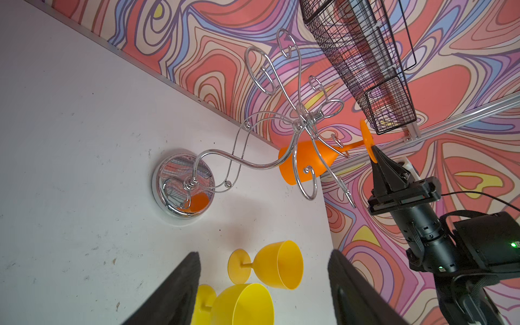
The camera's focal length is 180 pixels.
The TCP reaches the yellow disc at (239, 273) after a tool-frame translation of 5.3 centimetres to the left, 35.5 centimetres down and 22.7 centimetres forward.
